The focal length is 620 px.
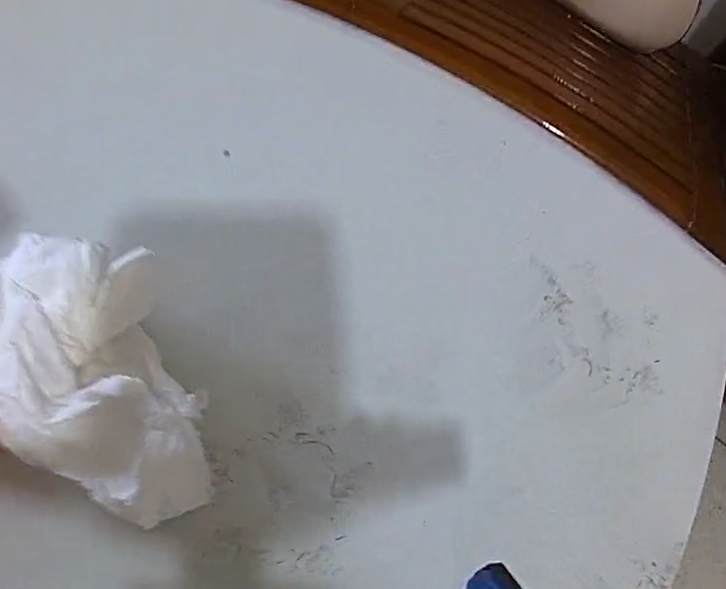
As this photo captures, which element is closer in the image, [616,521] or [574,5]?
[616,521]

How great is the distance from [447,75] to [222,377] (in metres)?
0.229

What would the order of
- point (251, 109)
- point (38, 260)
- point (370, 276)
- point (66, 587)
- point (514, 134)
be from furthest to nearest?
point (514, 134) → point (251, 109) → point (370, 276) → point (38, 260) → point (66, 587)

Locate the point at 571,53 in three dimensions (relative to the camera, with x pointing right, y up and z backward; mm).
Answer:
(304, 344, -786)

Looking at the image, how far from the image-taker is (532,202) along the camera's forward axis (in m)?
0.314

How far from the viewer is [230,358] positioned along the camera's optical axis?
236 mm

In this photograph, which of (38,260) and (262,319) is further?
(262,319)

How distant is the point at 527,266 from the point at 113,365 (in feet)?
0.639

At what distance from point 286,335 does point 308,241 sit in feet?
0.153

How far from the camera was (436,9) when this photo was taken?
74.5 cm

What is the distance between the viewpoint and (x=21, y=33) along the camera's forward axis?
0.298m

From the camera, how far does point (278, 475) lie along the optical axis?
0.720 ft

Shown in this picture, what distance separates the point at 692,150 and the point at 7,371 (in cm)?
86.8

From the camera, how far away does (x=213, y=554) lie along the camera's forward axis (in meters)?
0.200

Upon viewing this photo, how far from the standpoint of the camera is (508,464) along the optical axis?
24.5cm

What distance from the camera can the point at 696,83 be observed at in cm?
87.9

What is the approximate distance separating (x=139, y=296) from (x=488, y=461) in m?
0.153

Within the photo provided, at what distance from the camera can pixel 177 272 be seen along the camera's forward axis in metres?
0.248

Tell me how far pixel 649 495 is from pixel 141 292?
24.1 cm

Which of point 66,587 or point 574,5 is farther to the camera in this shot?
point 574,5

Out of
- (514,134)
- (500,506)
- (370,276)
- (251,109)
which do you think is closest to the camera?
(500,506)

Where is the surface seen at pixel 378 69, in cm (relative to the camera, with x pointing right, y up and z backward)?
(1.3, 12.9, -33.5)

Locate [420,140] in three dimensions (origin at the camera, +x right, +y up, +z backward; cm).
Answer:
(3.2, 8.1, -31.5)
